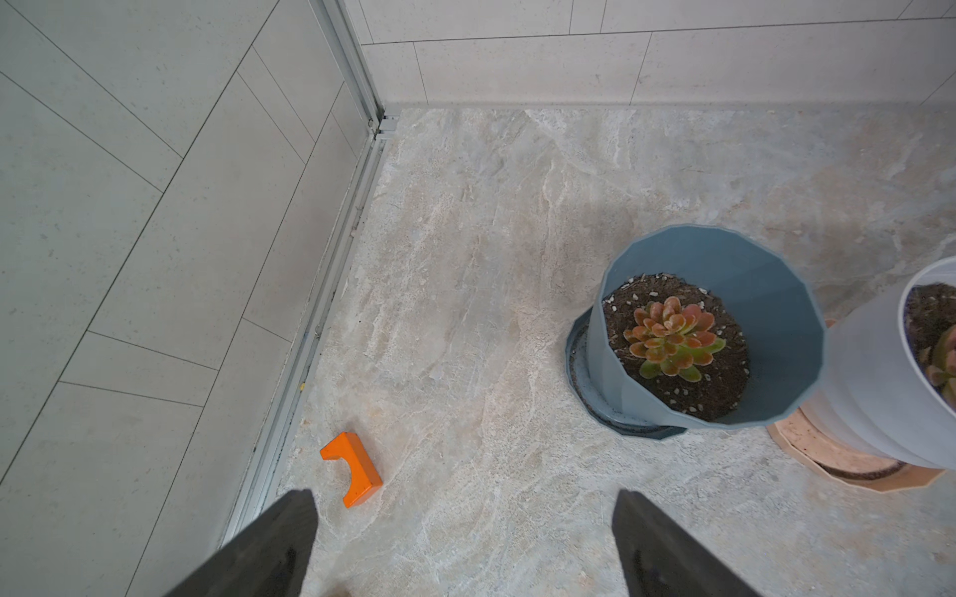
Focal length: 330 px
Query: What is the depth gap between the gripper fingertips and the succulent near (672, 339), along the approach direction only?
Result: The along-axis distance from the fingertips to the succulent near (672, 339) works out to 15.1 cm.
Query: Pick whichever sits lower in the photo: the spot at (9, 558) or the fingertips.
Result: In the photo, the spot at (9, 558) appears lower than the fingertips.
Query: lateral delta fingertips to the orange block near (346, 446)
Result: The lateral move that lines the hand up with the orange block near (346, 446) is 11.3 cm to the left.
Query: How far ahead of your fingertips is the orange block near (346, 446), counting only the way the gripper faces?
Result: The fingertips would come level with the orange block near (346, 446) after a forward move of 17.1 cm.
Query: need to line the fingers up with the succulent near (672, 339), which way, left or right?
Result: For alignment with the succulent near (672, 339), the direction of travel is right.
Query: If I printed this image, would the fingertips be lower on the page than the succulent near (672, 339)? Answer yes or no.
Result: Yes.
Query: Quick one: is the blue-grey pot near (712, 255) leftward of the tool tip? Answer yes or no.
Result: no
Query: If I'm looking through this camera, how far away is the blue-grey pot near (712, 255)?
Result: The depth of the blue-grey pot near (712, 255) is 26.6 cm.
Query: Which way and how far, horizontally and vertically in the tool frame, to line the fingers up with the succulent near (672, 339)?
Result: Aligning the claw with the succulent near (672, 339) in the gripper's own frame takes 15.5 cm to the right and 4.0 cm down.
